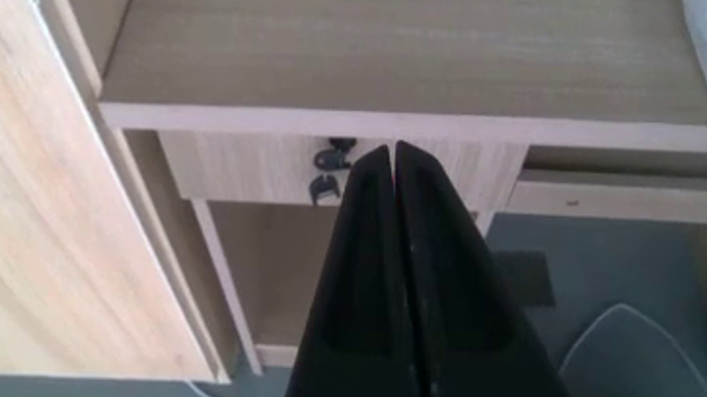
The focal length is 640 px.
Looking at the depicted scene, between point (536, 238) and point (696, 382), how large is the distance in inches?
14.04

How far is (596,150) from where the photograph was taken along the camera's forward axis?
1.857ft

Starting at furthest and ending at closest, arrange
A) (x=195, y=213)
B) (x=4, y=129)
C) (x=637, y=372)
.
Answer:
1. (x=637, y=372)
2. (x=195, y=213)
3. (x=4, y=129)

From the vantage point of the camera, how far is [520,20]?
52.3cm

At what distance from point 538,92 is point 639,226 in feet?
2.97

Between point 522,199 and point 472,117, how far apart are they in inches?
5.78

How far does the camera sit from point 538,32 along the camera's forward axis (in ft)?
1.69

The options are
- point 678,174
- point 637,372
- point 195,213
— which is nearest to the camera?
point 678,174

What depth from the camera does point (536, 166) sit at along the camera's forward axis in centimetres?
57.6

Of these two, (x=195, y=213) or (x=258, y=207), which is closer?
(x=195, y=213)

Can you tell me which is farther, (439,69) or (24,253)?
(24,253)

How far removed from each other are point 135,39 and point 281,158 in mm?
148

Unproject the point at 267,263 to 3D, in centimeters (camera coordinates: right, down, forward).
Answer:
(-14.1, 10.8, 105.1)

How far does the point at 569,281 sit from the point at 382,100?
853 millimetres

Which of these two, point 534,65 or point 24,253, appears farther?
point 24,253

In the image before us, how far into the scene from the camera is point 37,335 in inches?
33.36

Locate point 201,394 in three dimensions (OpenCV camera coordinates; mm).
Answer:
(-258, 333, 1084)

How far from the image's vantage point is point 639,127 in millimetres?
468

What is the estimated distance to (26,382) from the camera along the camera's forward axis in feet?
3.56

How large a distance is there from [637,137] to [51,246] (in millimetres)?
546

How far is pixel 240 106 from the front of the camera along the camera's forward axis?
46.0 centimetres

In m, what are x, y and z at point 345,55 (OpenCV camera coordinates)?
(-0.006, -0.109, 0.494)

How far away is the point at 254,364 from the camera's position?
41.00 inches
